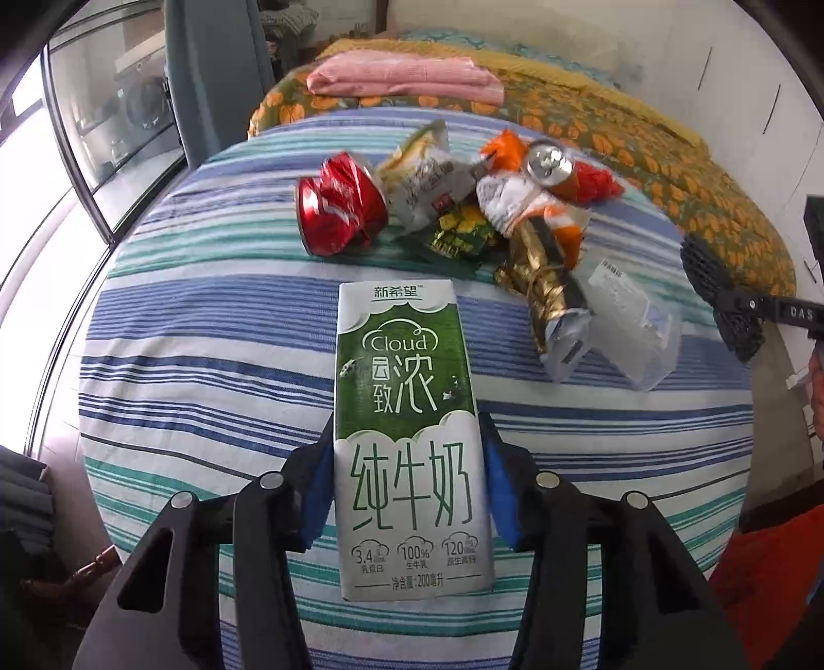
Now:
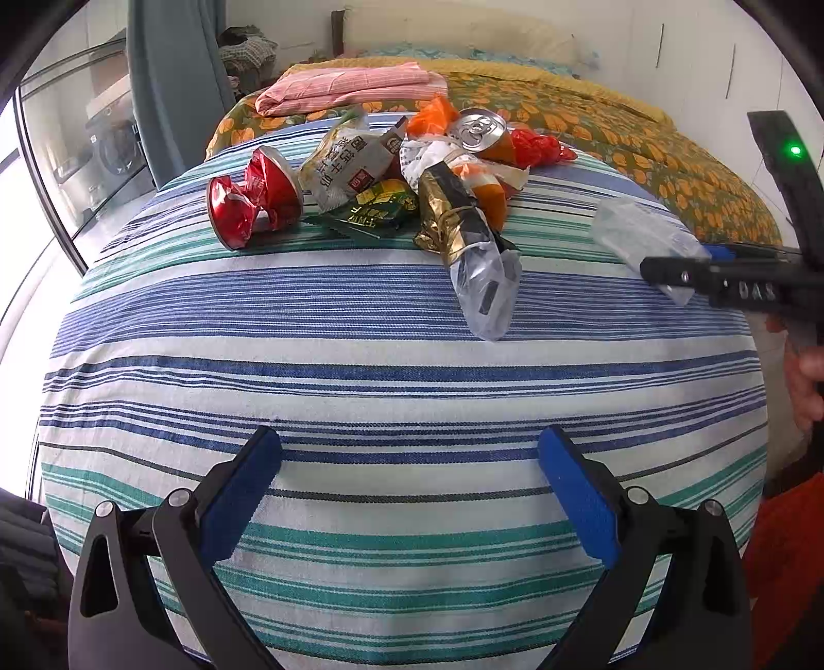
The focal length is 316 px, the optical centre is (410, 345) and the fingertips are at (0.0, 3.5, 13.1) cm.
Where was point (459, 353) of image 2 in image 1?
[533, 392]
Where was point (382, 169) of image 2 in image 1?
[464, 195]
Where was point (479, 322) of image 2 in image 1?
[558, 369]
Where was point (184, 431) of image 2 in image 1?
[283, 445]
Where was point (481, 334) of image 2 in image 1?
[557, 378]
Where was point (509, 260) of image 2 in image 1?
[593, 327]
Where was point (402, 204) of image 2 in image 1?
[485, 239]
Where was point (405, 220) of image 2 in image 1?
[484, 253]
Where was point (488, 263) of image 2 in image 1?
[580, 326]
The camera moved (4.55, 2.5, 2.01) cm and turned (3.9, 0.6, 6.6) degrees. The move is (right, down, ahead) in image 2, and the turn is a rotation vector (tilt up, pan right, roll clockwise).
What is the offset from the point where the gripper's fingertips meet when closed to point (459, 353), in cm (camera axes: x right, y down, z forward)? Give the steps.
In image 1: (533, 392)
Lens distortion: too large to triangulate
Depth by eye ≈ 13.8 cm
Right of the camera = (x − centre x) × depth / focal length = (459 − 410) × 13.8 / 316 = 2.1 cm
Down from the camera = (y − centre y) × depth / focal length = (353 − 345) × 13.8 / 316 = 0.3 cm
Offset = (right, down, depth) − fingertips = (2.1, 0.3, 13.8) − (0.0, 3.5, 13.1) = (2.1, -3.2, 0.7) cm
Would the fingertips close on that exact spot? no
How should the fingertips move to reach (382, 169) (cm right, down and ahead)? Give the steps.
In image 1: (464, 195)
Lens distortion: too large to triangulate
Depth by eye ≈ 19.5 cm
Right of the camera ≈ -2.0 cm
Down from the camera ≈ -12.3 cm
Offset = (right, down, depth) − fingertips = (-2.0, -12.3, 19.5) − (0.0, 3.5, 13.1) = (-2.0, -15.8, 6.4) cm
Would the fingertips close on that exact spot? no
